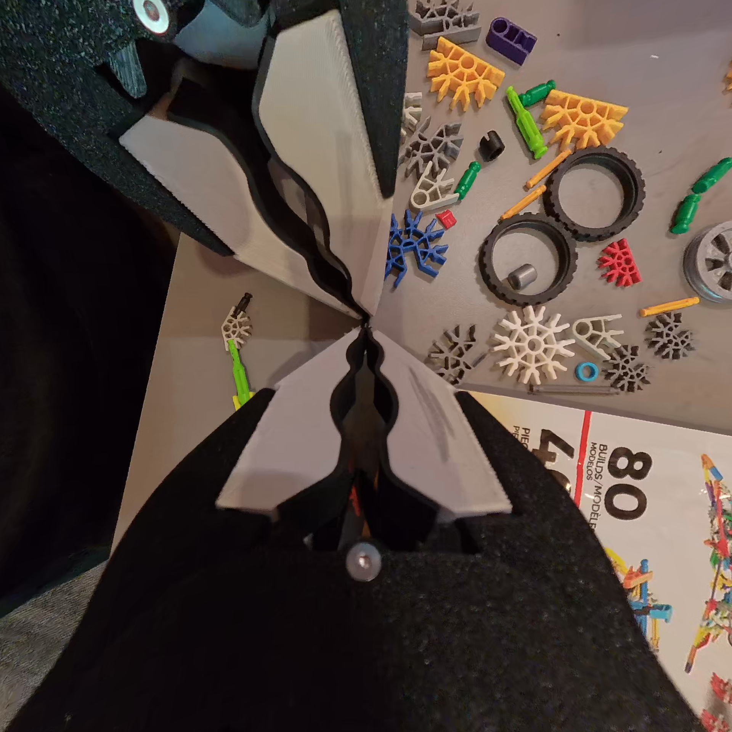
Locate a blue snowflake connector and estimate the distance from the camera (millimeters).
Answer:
(416,247), 151 millimeters

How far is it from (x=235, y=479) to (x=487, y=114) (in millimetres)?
199

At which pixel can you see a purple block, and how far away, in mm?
[511, 39], 156 mm

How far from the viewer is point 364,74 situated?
6.8 centimetres

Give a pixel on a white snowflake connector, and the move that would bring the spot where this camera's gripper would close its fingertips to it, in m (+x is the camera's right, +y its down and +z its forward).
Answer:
(532,344), offset (0.082, 0.004, 0.000)

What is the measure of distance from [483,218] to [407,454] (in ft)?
0.44

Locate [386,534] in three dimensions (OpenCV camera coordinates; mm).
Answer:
(10, 82, 149)

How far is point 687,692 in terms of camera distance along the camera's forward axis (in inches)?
5.50

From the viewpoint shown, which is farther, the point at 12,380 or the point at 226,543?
the point at 12,380

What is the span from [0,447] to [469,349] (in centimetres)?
22.5

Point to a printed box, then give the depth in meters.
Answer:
(653,515), 0.138 meters

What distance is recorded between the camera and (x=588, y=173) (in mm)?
154

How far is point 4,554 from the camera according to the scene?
0.523 feet

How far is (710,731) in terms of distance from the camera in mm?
138

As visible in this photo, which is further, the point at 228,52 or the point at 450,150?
the point at 450,150

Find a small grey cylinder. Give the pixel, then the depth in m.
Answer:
(520, 277), 0.145 m

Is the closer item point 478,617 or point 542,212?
point 478,617

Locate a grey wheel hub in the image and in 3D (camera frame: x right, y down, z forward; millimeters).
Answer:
(713, 261), at (170, -51, 150)

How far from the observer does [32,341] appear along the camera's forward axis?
0.15m

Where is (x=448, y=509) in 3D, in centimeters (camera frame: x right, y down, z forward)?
(1.7, 3.0, 6.4)

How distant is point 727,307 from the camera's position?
5.87 inches

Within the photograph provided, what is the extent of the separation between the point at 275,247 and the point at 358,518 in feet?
0.43

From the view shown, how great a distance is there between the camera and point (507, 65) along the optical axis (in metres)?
0.16
